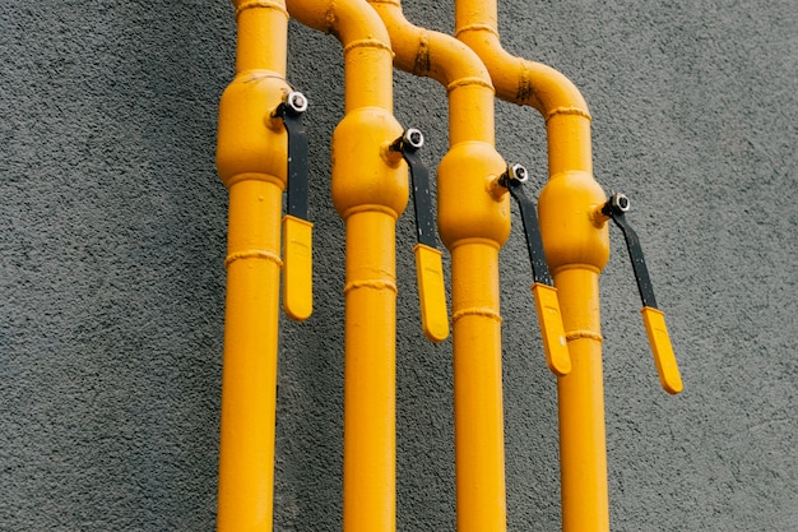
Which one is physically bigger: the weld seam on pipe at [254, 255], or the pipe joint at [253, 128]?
The pipe joint

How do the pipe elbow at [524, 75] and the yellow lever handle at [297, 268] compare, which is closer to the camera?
The yellow lever handle

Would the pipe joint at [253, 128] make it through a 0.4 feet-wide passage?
Yes

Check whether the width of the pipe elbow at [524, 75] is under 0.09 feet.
No

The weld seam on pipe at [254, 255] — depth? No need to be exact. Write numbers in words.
Six feet

